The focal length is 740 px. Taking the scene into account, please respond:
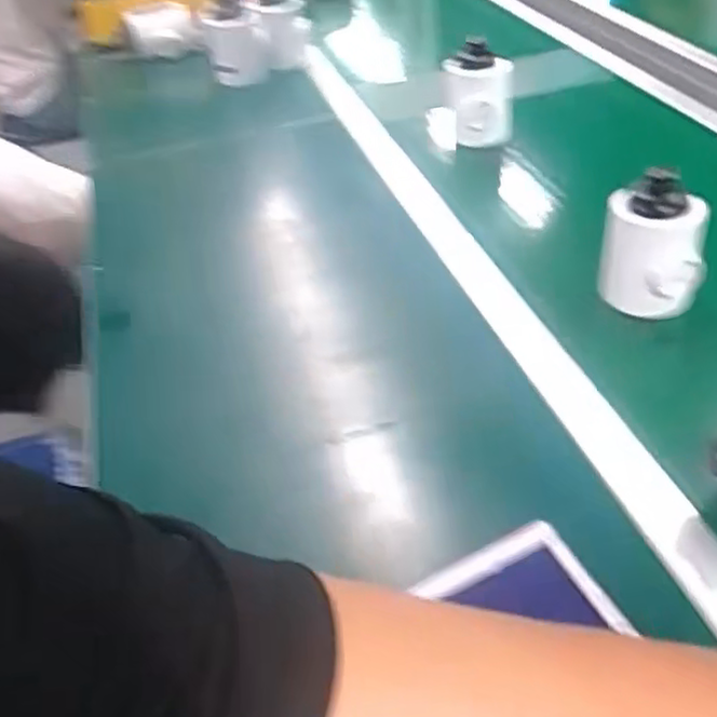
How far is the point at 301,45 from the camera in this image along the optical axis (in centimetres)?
126.7

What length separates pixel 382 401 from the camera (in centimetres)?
60.1

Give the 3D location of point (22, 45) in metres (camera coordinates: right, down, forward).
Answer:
(-0.756, -0.715, 1.836)

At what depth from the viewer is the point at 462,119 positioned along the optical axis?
37.13 inches

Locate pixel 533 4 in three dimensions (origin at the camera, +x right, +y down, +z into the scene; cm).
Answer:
(38.3, -75.3, 156.4)

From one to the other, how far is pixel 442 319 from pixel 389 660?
19.24 inches

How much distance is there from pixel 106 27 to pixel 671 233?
116.6 centimetres

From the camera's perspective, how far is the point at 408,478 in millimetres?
556

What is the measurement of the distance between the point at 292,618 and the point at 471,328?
47.4 centimetres

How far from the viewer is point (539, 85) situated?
1.176 metres

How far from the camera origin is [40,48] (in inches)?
71.49

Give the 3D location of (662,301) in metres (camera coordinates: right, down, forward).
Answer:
(0.271, -0.050, 0.627)

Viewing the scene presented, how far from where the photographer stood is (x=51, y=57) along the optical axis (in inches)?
71.97

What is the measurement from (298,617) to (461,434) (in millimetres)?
379

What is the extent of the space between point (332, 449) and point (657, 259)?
0.311m

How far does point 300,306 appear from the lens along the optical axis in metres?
0.748

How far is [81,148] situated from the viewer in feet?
6.454
